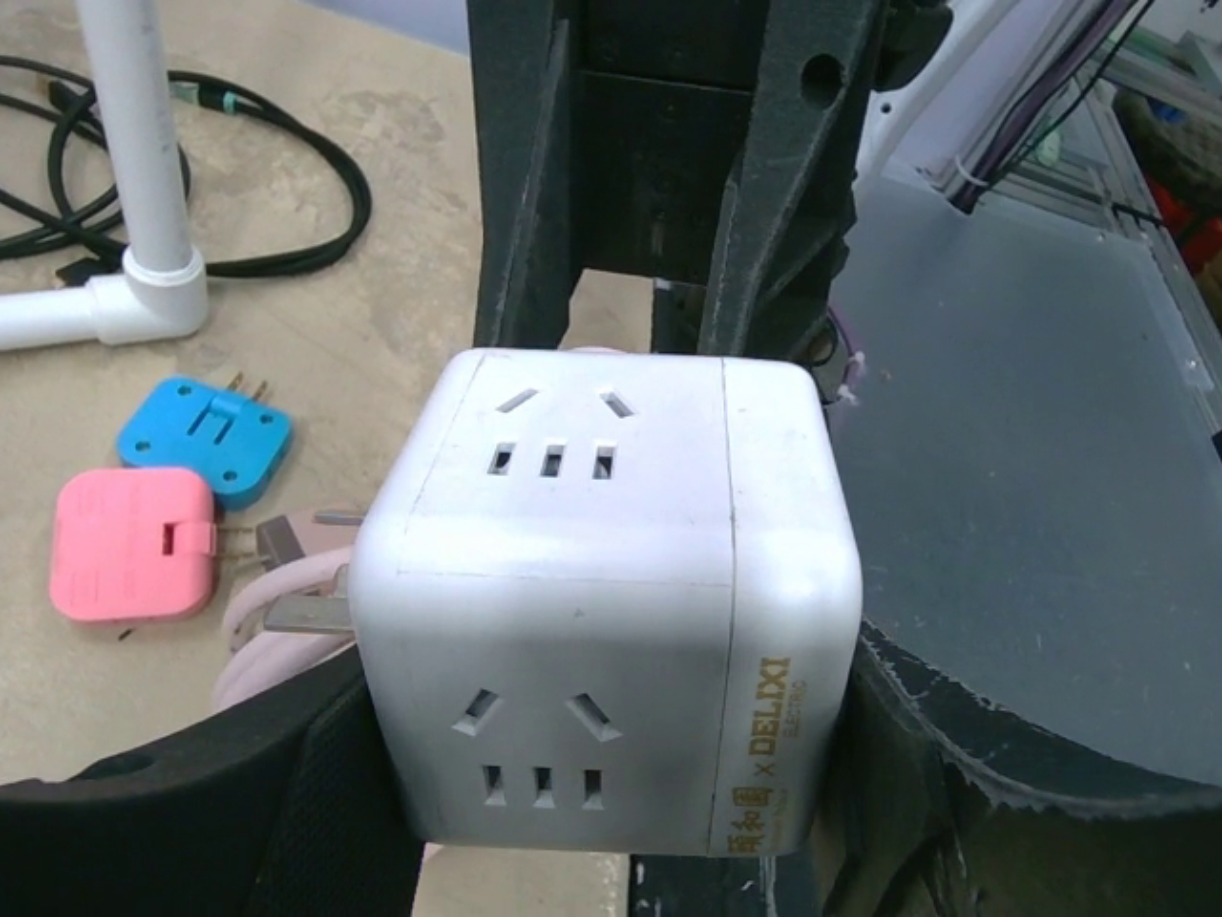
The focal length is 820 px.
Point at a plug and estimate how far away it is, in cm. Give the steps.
Pixel: (608, 581)
Endpoints: (347, 592), (861, 613)
Apparent size = √((861 - 347)² + (613 - 592)²) = 514 px
Actual size ≈ 5.6 cm
Distance = focal length × actual size / apparent size = 820 × 5.6 / 514 = 8.9 cm
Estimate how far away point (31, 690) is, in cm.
32.0
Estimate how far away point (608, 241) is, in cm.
19.9
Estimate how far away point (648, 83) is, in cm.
17.1
